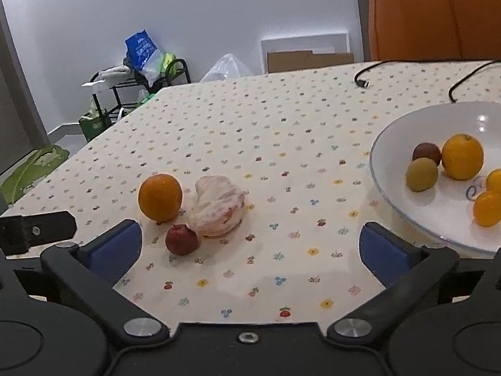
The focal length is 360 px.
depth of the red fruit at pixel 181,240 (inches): 10.6
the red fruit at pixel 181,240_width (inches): 1.0
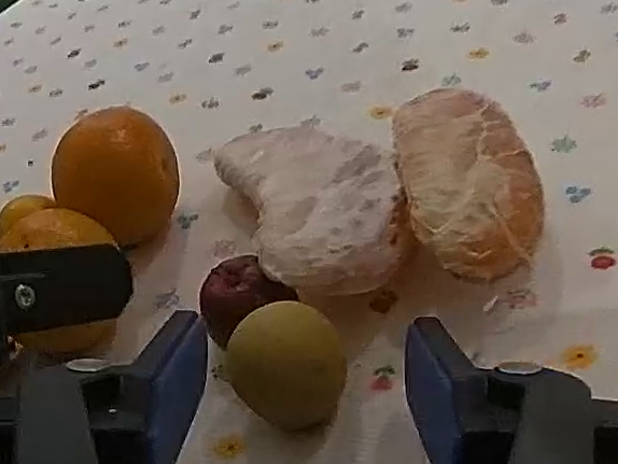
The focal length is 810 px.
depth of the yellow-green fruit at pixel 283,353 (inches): 6.5
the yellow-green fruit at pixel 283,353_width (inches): 1.0
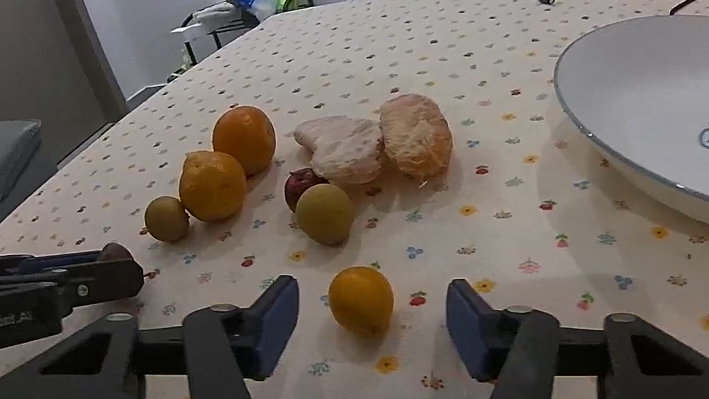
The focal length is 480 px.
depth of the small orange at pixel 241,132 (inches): 11.0
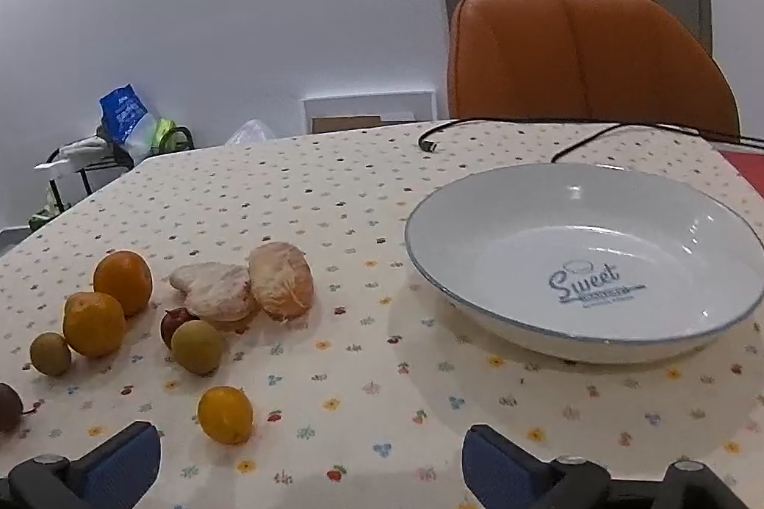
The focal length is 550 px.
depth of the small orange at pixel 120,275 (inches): 13.2
